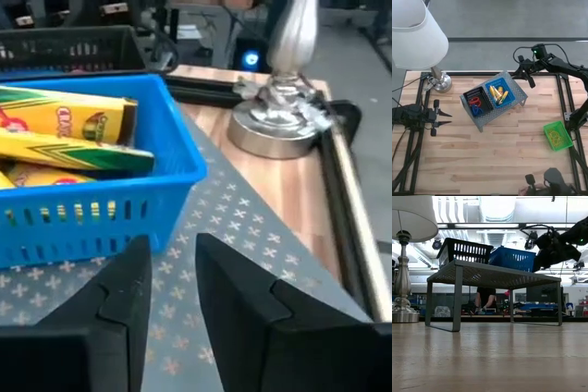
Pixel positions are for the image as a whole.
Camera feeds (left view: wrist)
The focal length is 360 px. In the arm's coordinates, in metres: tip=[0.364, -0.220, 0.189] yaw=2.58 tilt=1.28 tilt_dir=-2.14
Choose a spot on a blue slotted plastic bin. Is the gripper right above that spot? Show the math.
Blue slotted plastic bin: at (18, 207)
Spot straight below the gripper: (170, 356)
Gap right in the picture ≈ -0.064 m
Gap up in the picture ≈ 0.038 m
Picture right, in the arm's axes = (cos(yaw), sin(yaw)) = (cos(2.58), sin(2.58)) = (-0.846, 0.533)
Picture up, in the arm's axes = (-sin(yaw), cos(yaw)) = (-0.533, -0.846)
Move = gap right × picture right + gap up × picture up = -0.064 × (-0.846, 0.533) + 0.038 × (-0.533, -0.846) = (0.034, -0.066) m
New position = tip + move = (0.364, -0.220) + (0.034, -0.066) = (0.398, -0.286) m
Length of the move = √(0.034² + (-0.066)²) = 0.074 m
Lined up (within 0.02 m)? 0.074 ≥ 0.02, so no
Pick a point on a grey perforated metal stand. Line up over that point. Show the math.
Grey perforated metal stand: at (240, 227)
Spot straight below the gripper: (170, 356)
Gap right in the picture ≈ 0.043 m
Gap up in the picture ≈ 0.076 m
Picture right, in the arm's axes = (cos(yaw), sin(yaw)) = (cos(2.58), sin(2.58)) = (-0.846, 0.533)
Picture up, in the arm's axes = (-sin(yaw), cos(yaw)) = (-0.533, -0.846)
Move = gap right × picture right + gap up × picture up = 0.043 × (-0.846, 0.533) + 0.076 × (-0.533, -0.846) = (-0.077, -0.041) m
New position = tip + move = (0.364, -0.220) + (-0.077, -0.041) = (0.287, -0.261) m
Length of the move = √((-0.077)² + (-0.041)²) = 0.087 m
Lined up before moving (within 0.02 m)? 0.087 ≥ 0.02, so no
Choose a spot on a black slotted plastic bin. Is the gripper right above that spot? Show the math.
Black slotted plastic bin: at (50, 49)
Spot straight below the gripper: (170, 356)
Gap right in the picture ≈ -0.100 m
Gap up in the picture ≈ 0.266 m
Picture right, in the arm's axes = (cos(yaw), sin(yaw)) = (cos(2.58), sin(2.58)) = (-0.846, 0.533)
Picture up, in the arm's axes = (-sin(yaw), cos(yaw)) = (-0.533, -0.846)
Move = gap right × picture right + gap up × picture up = -0.100 × (-0.846, 0.533) + 0.266 × (-0.533, -0.846) = (-0.057, -0.278) m
New position = tip + move = (0.364, -0.220) + (-0.057, -0.278) = (0.307, -0.498) m
Length of the move = √((-0.057)² + (-0.278)²) = 0.284 m
Lined up (within 0.02 m)? 0.284 ≥ 0.02, so no
